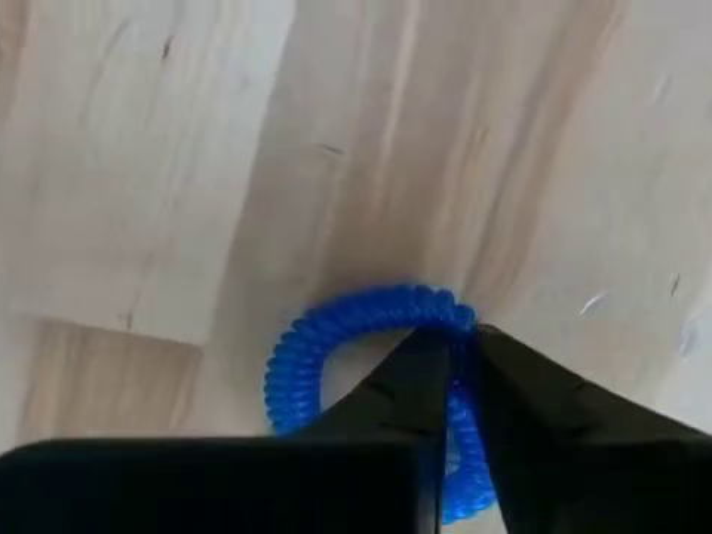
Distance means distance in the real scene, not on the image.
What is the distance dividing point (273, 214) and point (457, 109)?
37 millimetres

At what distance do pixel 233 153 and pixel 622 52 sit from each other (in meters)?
0.070

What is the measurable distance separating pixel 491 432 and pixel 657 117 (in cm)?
6.5

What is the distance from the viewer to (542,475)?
6.5 cm

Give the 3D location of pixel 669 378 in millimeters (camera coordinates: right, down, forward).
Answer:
(65, 23, 95)

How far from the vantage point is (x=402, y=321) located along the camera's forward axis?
0.089m

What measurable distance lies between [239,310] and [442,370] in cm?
3.8

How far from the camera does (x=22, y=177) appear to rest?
8.4 cm

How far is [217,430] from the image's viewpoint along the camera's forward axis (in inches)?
3.80

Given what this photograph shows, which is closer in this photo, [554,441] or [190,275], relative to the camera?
[554,441]

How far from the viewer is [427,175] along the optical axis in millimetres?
86

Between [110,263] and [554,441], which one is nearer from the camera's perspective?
[554,441]

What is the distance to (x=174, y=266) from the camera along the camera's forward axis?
0.290ft

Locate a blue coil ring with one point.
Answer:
[352, 334]

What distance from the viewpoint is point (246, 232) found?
8.8 centimetres

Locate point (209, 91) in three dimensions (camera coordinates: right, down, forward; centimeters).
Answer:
(-2.3, -2.8, 8.1)

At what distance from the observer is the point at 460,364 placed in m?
0.093

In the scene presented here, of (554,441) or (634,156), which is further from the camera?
(634,156)
